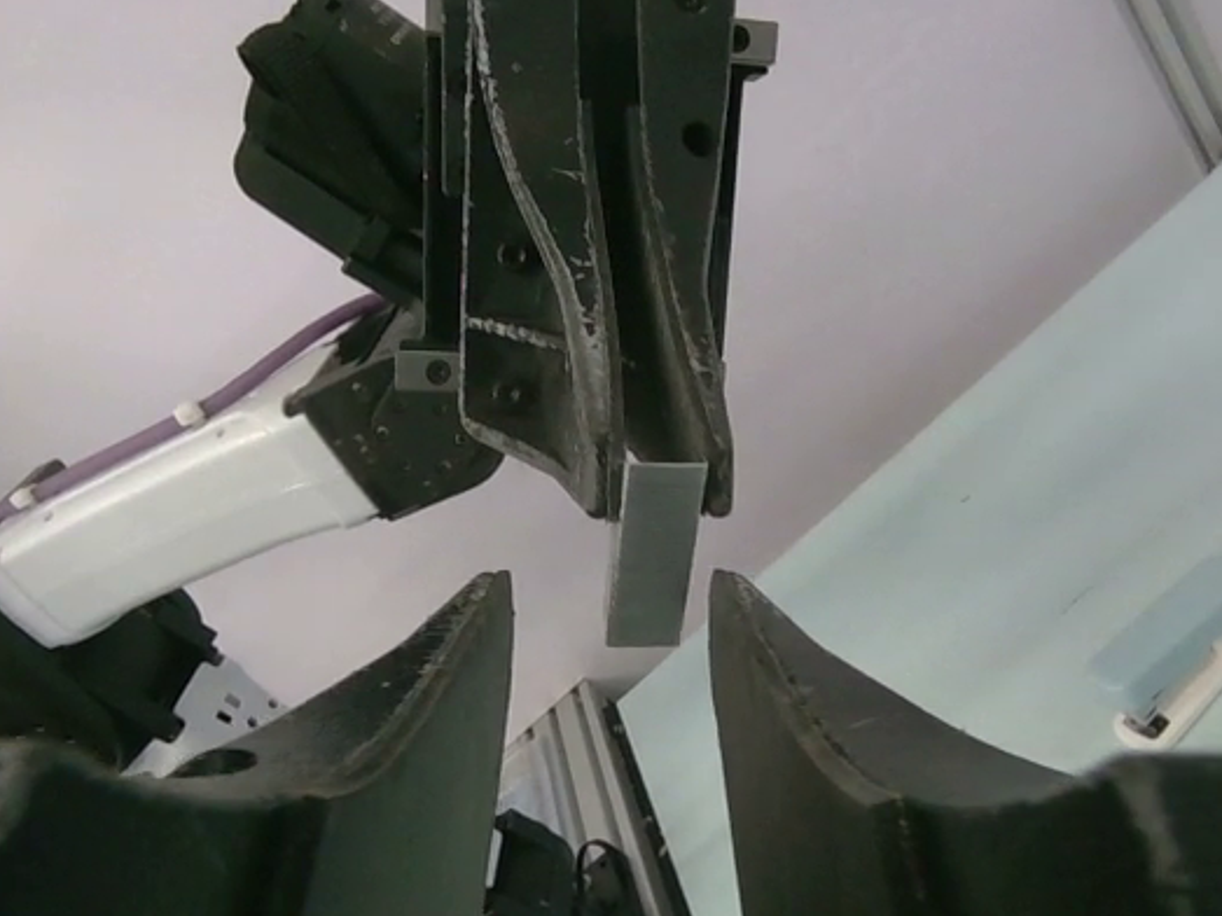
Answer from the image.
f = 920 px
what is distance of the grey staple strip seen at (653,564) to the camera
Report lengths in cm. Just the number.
15.5
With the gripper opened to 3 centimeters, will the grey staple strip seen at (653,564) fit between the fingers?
Yep
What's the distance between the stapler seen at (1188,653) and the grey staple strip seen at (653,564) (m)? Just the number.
0.398
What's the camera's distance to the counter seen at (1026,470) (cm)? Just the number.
64.8
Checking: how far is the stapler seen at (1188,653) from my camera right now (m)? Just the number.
0.438
